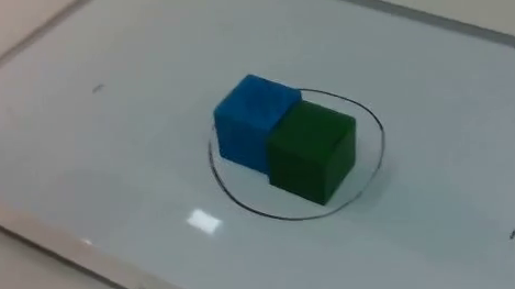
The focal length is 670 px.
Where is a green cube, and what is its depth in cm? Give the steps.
Location: (311, 146)
Edges: (294, 193), (328, 109)
Span in pixels = √((328 - 294)² + (193 - 109)²) = 91 px
Physical span ≈ 6.7 cm
Distance = focal length · physical span / span in pixels = 670 · 6.7 / 91 = 49.3 cm
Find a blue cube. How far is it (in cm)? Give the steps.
Location: (255, 107)
Edges: (232, 160), (268, 81)
Span in pixels = √((268 - 232)² + (160 - 81)²) = 87 px
Physical span ≈ 6.7 cm
Distance = focal length · physical span / span in pixels = 670 · 6.7 / 87 = 51.6 cm
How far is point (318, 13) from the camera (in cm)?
66.9
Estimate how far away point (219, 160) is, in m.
0.535
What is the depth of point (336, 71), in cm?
60.6
